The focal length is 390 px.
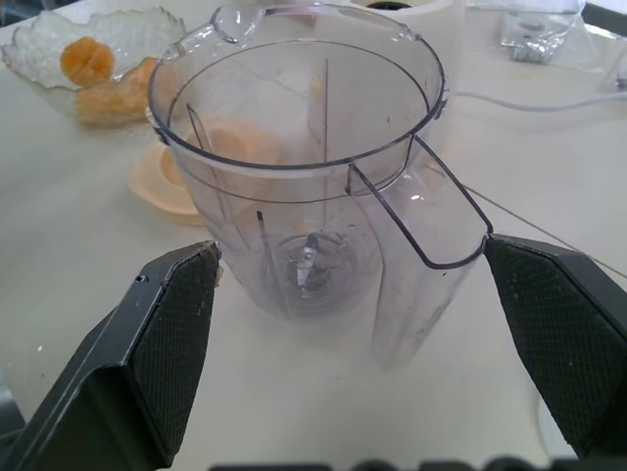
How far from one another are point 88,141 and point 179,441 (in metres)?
0.422

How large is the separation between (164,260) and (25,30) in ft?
1.626

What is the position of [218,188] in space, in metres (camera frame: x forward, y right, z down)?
(0.139, -0.033, -0.017)

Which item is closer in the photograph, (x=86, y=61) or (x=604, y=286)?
(x=604, y=286)

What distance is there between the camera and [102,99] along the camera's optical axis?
0.391 meters

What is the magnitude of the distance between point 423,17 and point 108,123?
338mm

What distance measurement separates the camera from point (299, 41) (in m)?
0.196

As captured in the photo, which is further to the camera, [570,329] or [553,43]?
[553,43]

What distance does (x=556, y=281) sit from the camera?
0.072m

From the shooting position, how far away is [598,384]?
0.204 feet

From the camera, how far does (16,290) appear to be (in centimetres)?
30.1

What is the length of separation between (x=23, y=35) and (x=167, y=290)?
1.639 feet

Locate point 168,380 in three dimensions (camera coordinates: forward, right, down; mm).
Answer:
(67, -25, 25)

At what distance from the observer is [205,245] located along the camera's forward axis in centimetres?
9.7

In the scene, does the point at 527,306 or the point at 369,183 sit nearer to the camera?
the point at 527,306

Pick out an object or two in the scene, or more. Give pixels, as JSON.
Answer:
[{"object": "blender jar", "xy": [303, 167]}]

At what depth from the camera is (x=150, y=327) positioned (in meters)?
0.062

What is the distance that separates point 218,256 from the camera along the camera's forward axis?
0.105 metres
